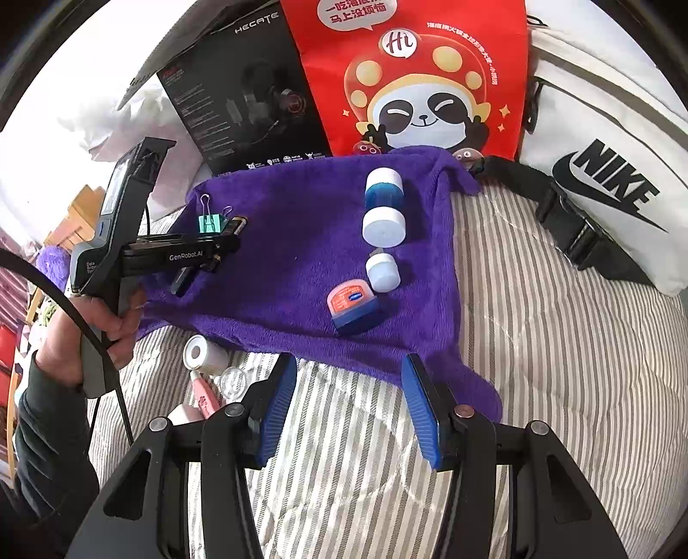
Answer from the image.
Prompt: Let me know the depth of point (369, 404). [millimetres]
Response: 168

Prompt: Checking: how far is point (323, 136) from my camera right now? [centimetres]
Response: 29.0

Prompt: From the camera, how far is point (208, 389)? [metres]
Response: 0.194

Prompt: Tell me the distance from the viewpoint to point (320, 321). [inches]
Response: 8.1

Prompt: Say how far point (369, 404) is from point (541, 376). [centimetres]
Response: 12.7

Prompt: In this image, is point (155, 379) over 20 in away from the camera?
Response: no

